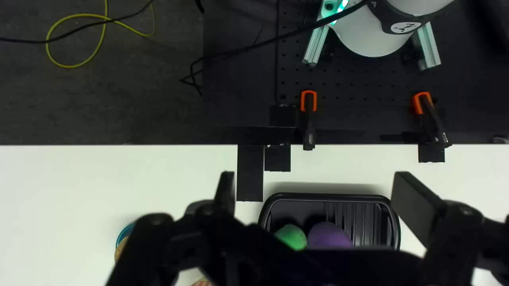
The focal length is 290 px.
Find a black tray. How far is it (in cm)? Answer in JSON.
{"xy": [361, 213], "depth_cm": 54.7}
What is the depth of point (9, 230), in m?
0.557
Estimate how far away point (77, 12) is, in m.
1.387
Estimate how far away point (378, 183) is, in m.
0.556
